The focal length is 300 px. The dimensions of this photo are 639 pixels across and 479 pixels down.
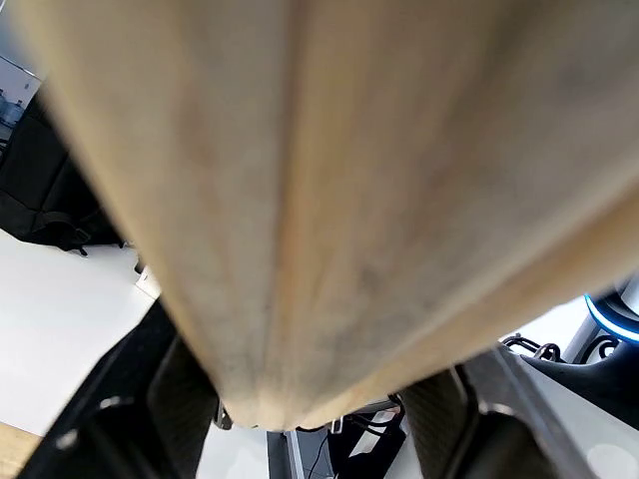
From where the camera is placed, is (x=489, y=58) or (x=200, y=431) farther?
(x=200, y=431)

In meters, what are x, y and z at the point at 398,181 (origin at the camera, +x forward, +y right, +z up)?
(0.044, 0.011, 0.011)

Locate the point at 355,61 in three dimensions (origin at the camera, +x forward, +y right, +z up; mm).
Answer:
(43, 5, 28)

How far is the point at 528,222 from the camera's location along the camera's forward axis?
4.7cm

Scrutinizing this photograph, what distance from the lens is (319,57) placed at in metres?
0.044

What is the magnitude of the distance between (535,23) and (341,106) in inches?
1.25

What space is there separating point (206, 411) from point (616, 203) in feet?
0.293

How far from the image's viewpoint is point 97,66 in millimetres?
53

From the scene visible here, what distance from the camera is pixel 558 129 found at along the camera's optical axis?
0.149 feet

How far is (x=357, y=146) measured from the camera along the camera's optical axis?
0.042 meters

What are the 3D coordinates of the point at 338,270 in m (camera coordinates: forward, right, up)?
(0.048, 0.003, -0.002)

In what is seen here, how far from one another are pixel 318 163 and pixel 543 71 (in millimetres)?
36

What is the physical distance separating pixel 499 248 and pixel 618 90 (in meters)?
0.036

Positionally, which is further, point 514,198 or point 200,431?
point 200,431

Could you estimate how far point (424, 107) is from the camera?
0.039 meters

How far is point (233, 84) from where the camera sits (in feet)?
0.151

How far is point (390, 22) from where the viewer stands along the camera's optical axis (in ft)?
0.139

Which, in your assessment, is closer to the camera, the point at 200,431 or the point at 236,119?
the point at 236,119

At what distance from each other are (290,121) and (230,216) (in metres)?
0.019

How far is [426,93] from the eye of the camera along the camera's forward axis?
4.0 centimetres
